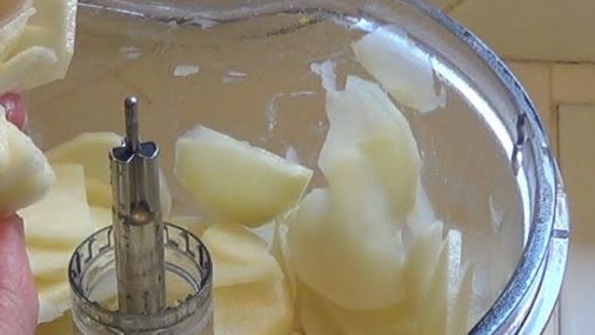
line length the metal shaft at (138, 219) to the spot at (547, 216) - 14.0 cm
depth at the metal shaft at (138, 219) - 66.5 cm
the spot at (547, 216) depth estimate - 65.8 cm
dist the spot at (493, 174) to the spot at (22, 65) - 21.3 cm
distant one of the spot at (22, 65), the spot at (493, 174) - The spot at (493, 174)
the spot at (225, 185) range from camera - 75.8 cm
